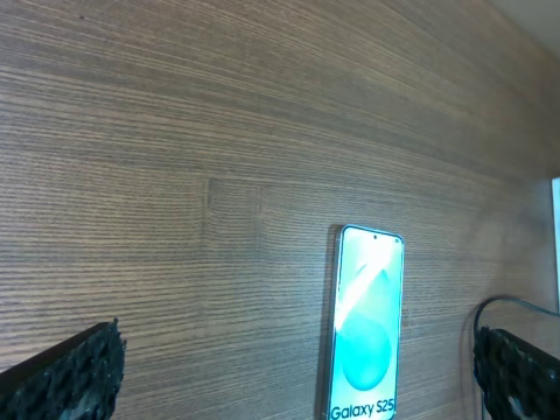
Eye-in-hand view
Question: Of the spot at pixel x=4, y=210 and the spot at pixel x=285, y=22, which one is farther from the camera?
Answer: The spot at pixel x=285, y=22, it's more distant.

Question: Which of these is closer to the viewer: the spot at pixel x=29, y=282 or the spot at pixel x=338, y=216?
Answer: The nearer one is the spot at pixel x=29, y=282.

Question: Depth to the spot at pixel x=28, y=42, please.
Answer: About 189 mm.

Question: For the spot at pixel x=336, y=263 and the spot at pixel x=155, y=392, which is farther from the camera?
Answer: The more distant is the spot at pixel x=336, y=263.

